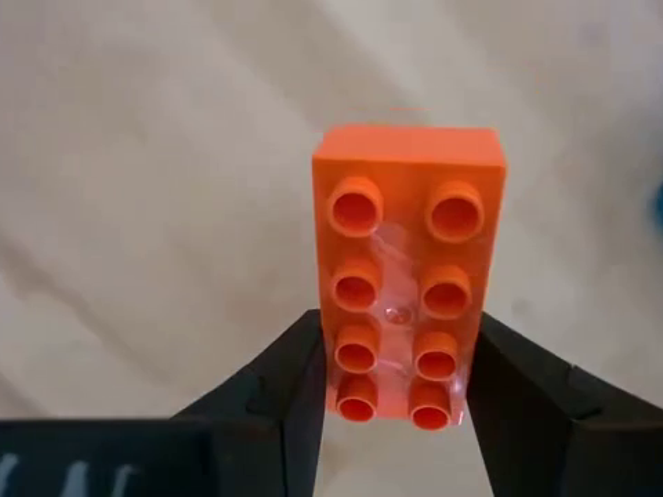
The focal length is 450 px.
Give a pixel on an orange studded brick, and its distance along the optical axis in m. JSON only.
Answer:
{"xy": [408, 249], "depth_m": 0.078}

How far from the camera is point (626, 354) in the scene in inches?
9.59

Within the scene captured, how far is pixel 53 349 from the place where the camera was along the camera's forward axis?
21.3 centimetres

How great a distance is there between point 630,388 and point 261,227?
0.224 m

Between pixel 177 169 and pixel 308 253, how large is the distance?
7.5 cm

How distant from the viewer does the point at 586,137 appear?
0.238 m

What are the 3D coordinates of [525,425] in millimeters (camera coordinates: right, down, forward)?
(31, 28, 69)

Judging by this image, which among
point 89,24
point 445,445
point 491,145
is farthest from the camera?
point 445,445

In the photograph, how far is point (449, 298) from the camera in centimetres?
8.2

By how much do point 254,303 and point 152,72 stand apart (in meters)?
0.120

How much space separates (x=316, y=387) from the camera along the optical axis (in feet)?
0.272

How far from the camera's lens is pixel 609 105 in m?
0.238

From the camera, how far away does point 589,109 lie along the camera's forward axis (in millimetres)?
237

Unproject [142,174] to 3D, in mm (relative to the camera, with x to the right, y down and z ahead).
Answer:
(-89, -35, 215)

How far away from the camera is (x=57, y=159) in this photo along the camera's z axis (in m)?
0.210

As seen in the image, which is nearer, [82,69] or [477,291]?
[477,291]

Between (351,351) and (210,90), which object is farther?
(210,90)

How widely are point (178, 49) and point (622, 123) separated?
236 millimetres
